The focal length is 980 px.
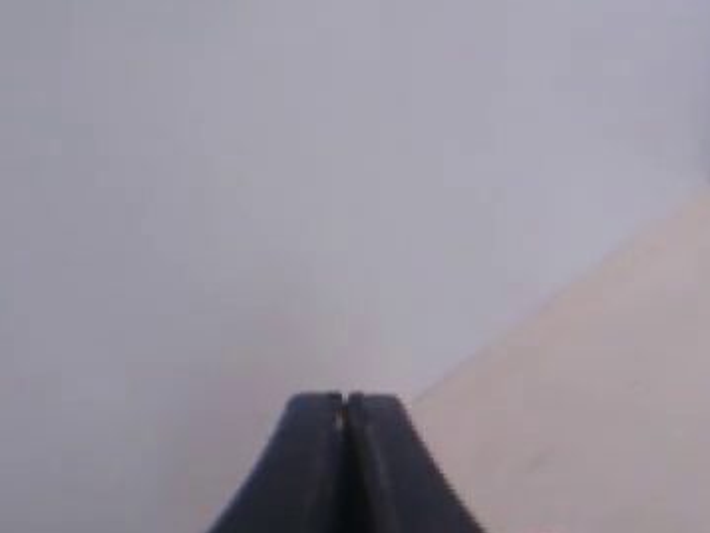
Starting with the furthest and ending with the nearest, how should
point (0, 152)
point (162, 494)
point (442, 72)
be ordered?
point (442, 72)
point (162, 494)
point (0, 152)

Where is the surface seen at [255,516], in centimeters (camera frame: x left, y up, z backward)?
(0.9, -2.2, -8.8)

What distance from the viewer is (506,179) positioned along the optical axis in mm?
899

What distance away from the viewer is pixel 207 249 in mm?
711

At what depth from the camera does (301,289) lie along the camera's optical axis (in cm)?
77.9

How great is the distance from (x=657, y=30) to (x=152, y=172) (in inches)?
22.46

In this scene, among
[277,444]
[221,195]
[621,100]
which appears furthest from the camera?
[621,100]

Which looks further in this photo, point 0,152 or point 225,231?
point 225,231

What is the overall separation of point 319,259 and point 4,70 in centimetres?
29.4

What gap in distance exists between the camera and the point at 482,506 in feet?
2.585

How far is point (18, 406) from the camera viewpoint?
0.653 m

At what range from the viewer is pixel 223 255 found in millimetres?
721

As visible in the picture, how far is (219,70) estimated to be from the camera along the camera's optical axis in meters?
0.671

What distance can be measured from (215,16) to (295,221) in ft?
0.571

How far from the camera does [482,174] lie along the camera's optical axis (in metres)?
0.877

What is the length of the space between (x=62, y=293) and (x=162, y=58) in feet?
0.553

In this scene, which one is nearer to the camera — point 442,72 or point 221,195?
point 221,195

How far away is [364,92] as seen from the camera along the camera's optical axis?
762 mm

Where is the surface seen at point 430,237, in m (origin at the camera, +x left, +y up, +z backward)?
(-0.066, 0.025, -0.858)

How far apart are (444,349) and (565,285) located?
0.168m

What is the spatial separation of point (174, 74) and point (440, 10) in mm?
247

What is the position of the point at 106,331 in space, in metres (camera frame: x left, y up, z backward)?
(0.171, -0.044, -0.677)

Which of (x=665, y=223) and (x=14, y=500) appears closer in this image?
(x=14, y=500)
